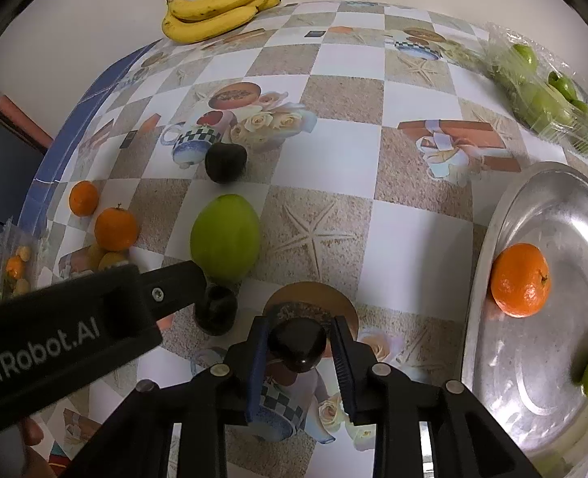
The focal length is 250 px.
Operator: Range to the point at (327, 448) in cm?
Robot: 10.1 cm
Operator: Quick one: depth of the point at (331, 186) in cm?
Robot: 15.1 cm
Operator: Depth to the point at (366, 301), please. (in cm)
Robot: 12.6 cm
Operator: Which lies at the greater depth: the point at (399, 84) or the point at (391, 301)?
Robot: the point at (399, 84)
